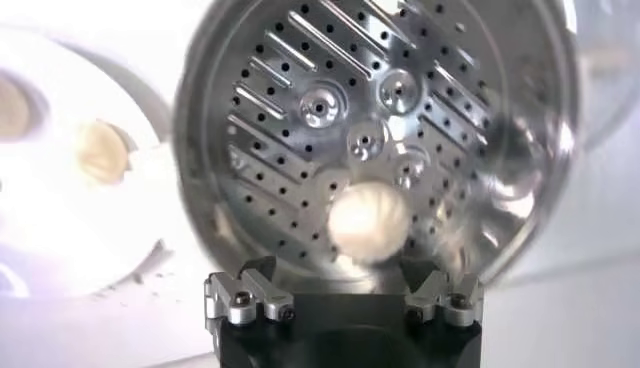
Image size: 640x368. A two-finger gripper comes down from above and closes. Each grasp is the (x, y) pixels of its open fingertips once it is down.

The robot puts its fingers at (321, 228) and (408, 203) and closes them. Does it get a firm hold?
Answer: Yes

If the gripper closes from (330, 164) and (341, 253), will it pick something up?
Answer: No

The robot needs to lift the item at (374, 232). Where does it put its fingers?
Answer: [[326, 245], [406, 192]]

